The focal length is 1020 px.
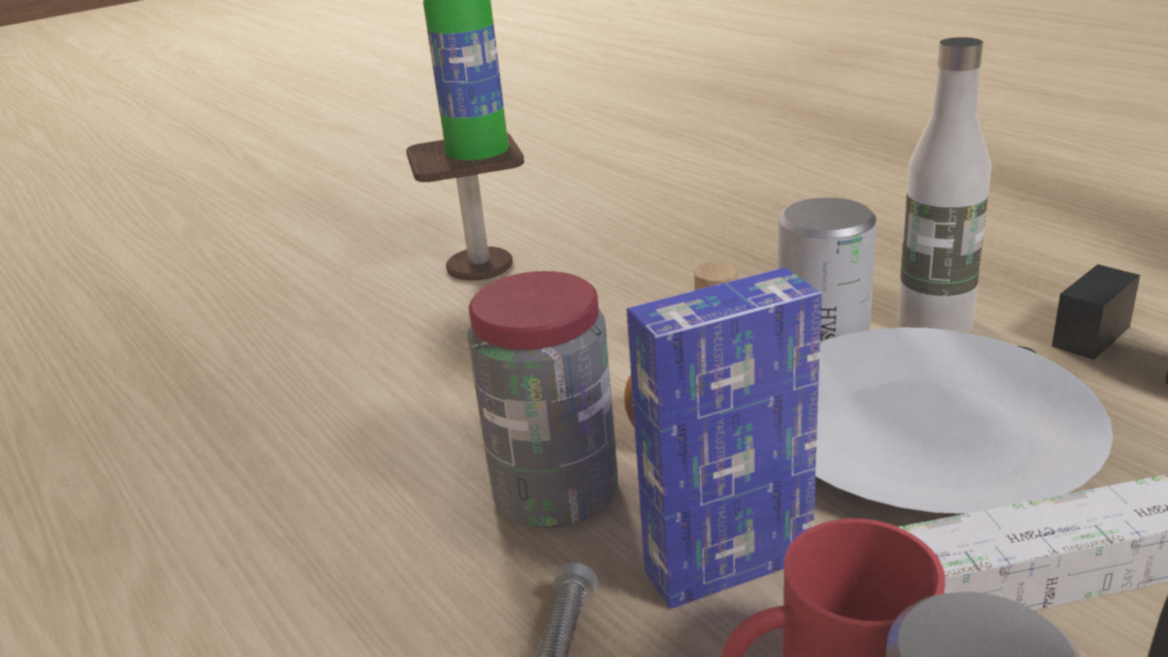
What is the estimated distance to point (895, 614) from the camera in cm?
52.4

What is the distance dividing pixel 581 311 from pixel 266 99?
122.6cm

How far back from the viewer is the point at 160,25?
230.1 centimetres

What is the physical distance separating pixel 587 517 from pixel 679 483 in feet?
0.409

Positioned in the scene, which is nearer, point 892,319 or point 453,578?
point 453,578

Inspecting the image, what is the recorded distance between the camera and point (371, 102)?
158.6 centimetres

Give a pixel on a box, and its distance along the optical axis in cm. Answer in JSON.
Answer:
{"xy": [724, 430], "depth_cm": 54.1}

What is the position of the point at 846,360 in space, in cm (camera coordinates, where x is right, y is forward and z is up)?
(20.0, 77.9, -2.5)

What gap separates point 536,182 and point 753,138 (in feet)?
0.952

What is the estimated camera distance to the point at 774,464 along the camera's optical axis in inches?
22.26

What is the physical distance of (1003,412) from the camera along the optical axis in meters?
0.720

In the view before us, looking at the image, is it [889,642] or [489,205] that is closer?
[889,642]

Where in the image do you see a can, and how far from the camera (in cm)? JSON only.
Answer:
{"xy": [832, 258], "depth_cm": 76.7}

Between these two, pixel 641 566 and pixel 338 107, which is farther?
pixel 338 107

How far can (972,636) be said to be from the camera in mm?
407

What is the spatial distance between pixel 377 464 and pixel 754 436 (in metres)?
0.306

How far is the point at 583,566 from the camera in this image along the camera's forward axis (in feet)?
1.930

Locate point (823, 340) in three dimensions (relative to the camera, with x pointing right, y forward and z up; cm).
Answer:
(18.8, 80.2, -1.0)

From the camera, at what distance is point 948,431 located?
707 mm
